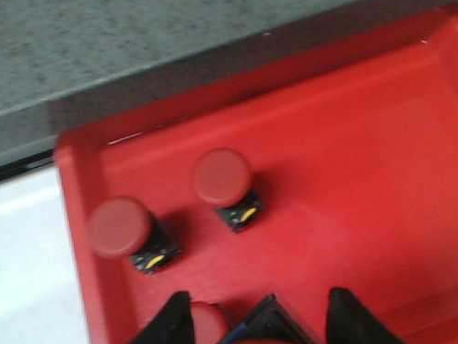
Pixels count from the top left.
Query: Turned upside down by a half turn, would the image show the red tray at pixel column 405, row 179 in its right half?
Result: no
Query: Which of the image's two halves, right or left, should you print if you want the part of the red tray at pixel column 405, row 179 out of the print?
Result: left
